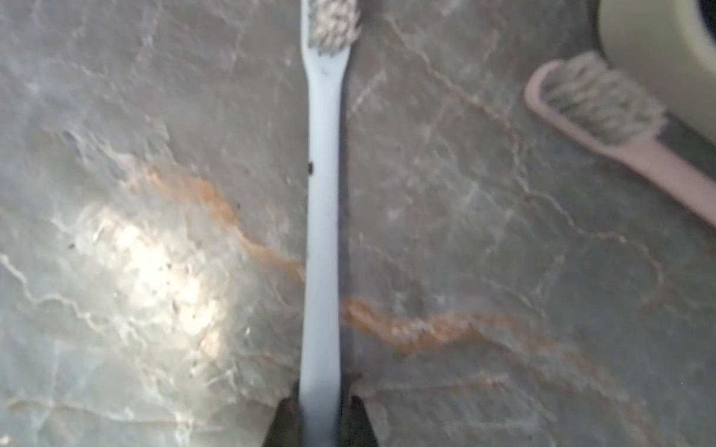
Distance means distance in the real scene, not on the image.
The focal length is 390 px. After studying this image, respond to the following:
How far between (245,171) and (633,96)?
0.246 feet

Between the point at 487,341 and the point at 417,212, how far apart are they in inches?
1.33

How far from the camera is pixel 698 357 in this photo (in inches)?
4.07

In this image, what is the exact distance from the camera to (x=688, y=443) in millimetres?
108

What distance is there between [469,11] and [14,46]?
0.098 meters

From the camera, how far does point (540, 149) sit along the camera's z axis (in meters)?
0.090

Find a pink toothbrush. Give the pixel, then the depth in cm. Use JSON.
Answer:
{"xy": [698, 200], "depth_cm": 9.1}

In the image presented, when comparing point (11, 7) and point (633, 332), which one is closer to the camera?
point (11, 7)

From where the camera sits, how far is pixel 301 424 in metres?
0.097

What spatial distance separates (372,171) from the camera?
8.8cm

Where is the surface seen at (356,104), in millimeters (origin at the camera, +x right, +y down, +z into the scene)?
(-1, -24, 85)

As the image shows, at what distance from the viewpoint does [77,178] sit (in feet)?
0.272

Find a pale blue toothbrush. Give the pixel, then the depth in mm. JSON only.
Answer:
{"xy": [319, 224], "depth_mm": 88}

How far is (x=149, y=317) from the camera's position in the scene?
91mm

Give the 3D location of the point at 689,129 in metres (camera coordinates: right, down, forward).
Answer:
(0.070, -0.019, 0.092)

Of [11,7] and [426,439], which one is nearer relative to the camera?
[11,7]

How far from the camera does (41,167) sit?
0.082 meters

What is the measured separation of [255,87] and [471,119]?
0.047 metres
